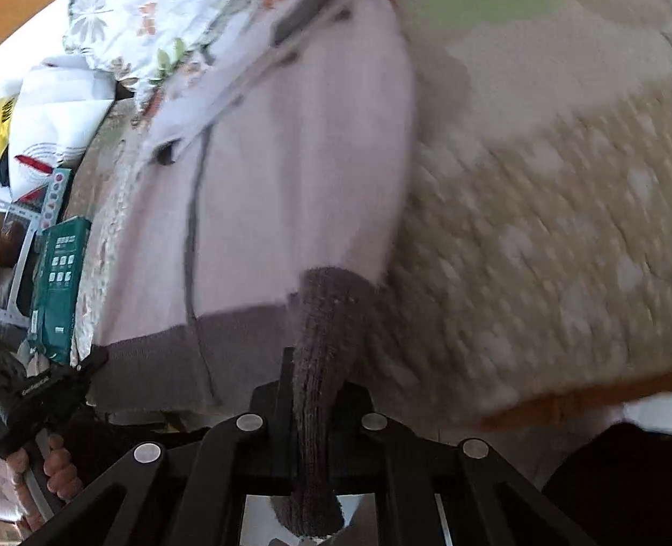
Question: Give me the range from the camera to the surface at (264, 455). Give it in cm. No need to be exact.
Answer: 7 centimetres

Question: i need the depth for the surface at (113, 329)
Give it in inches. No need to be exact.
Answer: 10 inches

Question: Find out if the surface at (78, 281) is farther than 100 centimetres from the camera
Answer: no

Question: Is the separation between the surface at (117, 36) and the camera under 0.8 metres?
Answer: yes

